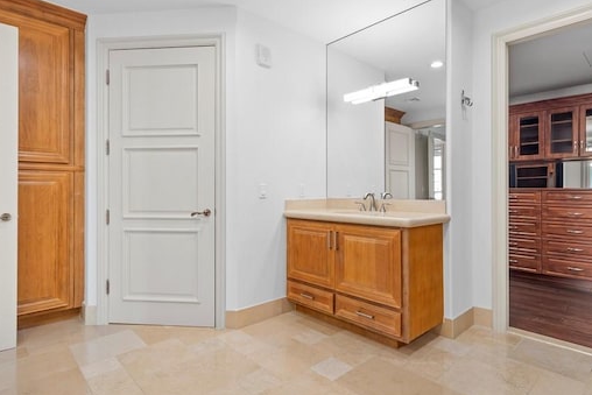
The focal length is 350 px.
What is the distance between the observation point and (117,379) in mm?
2091

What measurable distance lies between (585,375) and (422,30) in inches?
103

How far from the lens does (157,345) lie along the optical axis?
100 inches

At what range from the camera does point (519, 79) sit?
414cm

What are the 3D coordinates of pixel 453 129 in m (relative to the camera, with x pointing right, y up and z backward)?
(1.20, 0.51, -2.59)

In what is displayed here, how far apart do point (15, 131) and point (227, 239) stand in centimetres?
165

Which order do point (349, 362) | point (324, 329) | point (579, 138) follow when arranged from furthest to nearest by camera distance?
point (579, 138), point (324, 329), point (349, 362)

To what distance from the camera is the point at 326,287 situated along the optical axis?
278 cm

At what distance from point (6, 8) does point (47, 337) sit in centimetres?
249

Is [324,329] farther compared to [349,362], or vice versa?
[324,329]

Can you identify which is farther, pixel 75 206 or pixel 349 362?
pixel 75 206

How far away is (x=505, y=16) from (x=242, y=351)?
3181 millimetres

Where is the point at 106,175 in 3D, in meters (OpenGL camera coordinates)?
(-1.55, 0.18, -2.93)

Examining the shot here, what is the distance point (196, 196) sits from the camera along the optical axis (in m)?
2.88

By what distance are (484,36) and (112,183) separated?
327cm

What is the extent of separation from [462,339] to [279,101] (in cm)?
243

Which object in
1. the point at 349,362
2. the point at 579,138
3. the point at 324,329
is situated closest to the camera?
the point at 349,362

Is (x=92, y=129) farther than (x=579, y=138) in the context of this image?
No

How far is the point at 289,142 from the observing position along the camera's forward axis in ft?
10.5

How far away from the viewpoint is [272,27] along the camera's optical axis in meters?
3.05

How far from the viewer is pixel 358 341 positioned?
8.37 ft

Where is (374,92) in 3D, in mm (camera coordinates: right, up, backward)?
(718, 954, -3125)

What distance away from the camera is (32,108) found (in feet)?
9.33
